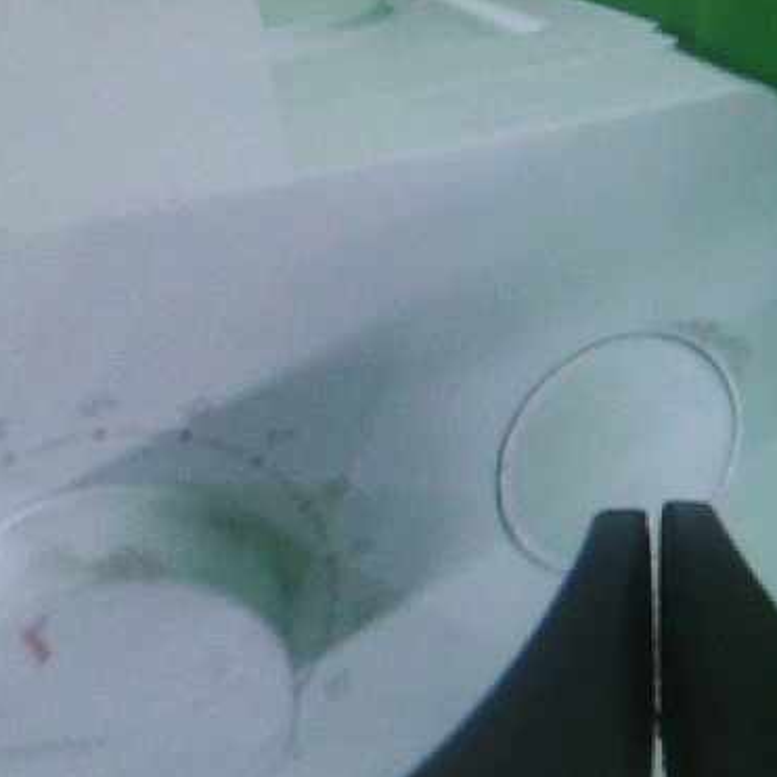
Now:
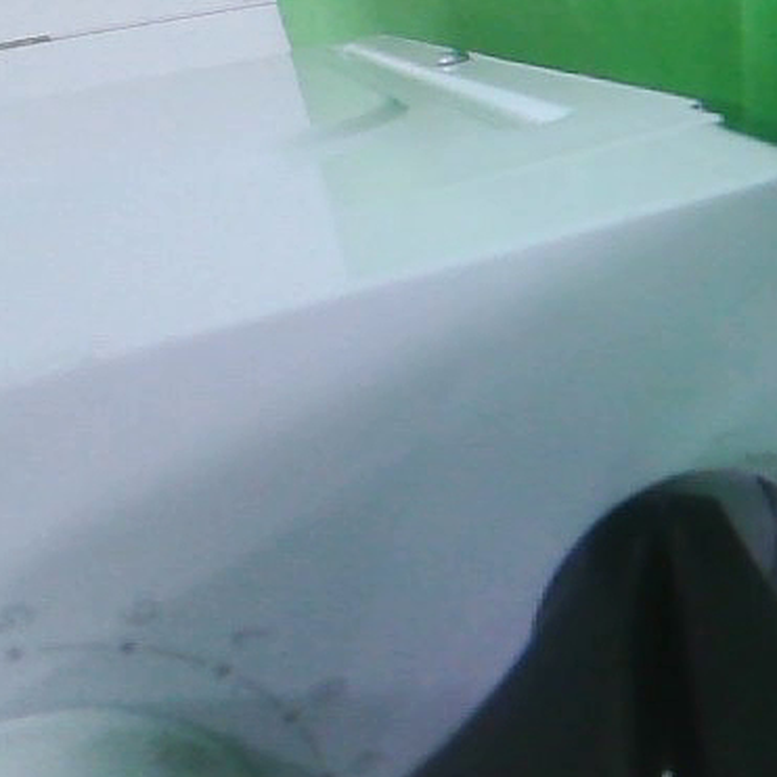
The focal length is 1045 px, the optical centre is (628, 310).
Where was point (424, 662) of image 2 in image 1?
[409, 474]
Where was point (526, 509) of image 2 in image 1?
[498, 355]
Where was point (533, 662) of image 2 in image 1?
on the gripper
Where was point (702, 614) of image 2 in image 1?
on the gripper
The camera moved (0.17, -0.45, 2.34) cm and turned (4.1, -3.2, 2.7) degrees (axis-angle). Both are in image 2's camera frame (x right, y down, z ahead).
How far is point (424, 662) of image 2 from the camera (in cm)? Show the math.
In image 1: (409, 474)
Lens distortion: small
Without the rotation = (409, 474) rotated by (-4.1, 3.2, -2.7) degrees = (476, 558)
Parallax in y = 558 − 662 = -104 px
Pixels from centre = 558 − 310 = 248 px
Depth = (focal length × move down − pixels from centre × move ahead) / parallax = (1045 × (-0.45) − 248 × 2.34) / (-104) = (-470.25 − 580.32) / (-104) = -1050.57 / (-104) = 10.1 cm
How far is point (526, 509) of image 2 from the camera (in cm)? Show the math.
In image 1: (498, 355)
Lens distortion: small
Without the rotation = (498, 355) rotated by (-4.1, 3.2, -2.7) degrees = (560, 435)
Parallax in y = 435 − 509 = -74 px
Pixels from centre = 435 − 310 = 125 px
Depth = (focal length × move down − pixels from centre × move ahead) / parallax = (1045 × (-0.45) − 125 × 2.34) / (-74) = (-470.25 − 292.5) / (-74) = -762.75 / (-74) = 10.3 cm
